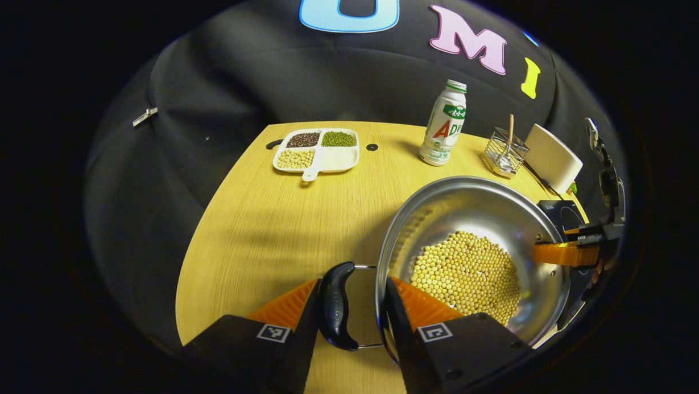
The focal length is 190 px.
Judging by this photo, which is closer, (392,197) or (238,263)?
(238,263)

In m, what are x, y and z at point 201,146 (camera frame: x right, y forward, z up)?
(-0.499, 0.440, 0.198)

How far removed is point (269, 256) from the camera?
19.2 cm

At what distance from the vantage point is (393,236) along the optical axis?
14.9cm

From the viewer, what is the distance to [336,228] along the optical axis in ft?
0.748

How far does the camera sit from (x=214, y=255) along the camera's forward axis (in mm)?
181

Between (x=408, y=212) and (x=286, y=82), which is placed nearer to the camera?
(x=408, y=212)

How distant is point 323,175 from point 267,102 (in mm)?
352

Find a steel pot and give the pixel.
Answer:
[443, 211]

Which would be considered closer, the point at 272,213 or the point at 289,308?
the point at 289,308

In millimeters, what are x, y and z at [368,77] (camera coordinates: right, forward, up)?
(53, 428, 403)

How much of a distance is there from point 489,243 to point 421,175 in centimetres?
18.1

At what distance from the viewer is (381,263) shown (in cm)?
12.7

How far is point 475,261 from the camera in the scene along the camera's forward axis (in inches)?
7.44

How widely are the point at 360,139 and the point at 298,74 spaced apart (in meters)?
0.285

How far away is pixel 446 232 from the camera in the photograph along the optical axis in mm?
215

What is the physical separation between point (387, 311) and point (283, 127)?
51.8cm

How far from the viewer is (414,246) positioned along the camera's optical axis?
0.642 ft
